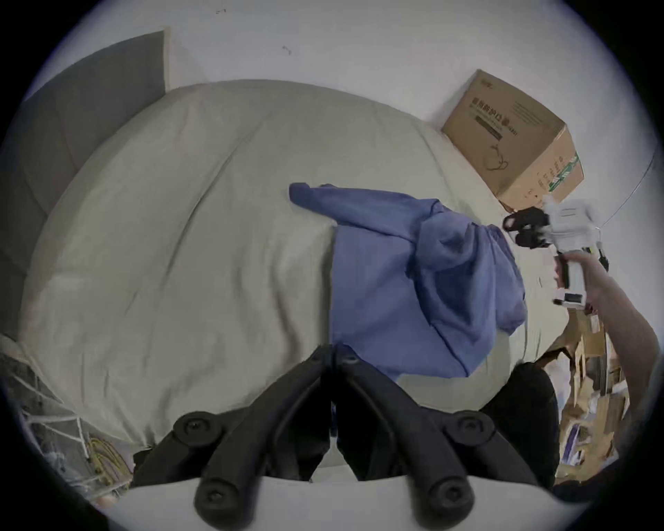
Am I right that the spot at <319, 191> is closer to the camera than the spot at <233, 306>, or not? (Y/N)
N.
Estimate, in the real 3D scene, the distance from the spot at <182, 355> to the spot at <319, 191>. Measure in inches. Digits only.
10.2
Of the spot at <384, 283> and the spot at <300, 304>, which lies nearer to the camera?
spot at <300, 304>
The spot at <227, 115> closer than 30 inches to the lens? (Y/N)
Y.
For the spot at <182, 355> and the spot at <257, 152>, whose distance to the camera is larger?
spot at <257, 152>
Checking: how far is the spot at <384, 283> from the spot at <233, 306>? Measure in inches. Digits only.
6.9
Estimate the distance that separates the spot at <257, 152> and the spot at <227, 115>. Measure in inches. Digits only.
8.8
